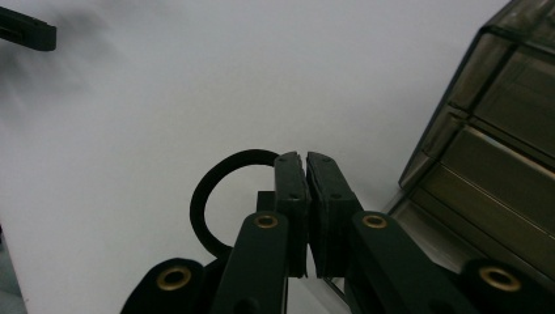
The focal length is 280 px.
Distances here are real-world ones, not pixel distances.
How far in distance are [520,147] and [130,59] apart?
28.9 cm

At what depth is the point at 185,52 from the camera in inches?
10.04

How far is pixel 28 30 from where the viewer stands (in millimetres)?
215

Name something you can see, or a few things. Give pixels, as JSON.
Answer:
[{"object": "black ring", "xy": [216, 190]}]

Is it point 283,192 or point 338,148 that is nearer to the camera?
point 283,192

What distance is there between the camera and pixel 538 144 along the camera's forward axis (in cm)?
8.7

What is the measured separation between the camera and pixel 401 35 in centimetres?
22.5

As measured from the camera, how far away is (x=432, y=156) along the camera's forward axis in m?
0.124

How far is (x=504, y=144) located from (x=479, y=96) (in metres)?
0.020

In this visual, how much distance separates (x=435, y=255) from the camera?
142 mm

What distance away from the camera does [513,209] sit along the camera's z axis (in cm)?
11.0

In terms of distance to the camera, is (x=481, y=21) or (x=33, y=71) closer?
(x=481, y=21)

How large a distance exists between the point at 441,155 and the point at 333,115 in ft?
0.283

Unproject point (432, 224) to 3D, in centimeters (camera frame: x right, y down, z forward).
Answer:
(8.3, 3.5, 15.0)

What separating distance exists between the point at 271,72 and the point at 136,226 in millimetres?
147

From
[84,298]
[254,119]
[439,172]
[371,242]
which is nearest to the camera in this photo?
[371,242]

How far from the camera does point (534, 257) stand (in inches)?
4.64

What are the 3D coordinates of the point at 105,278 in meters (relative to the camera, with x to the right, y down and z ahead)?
(-0.098, 0.069, 0.162)
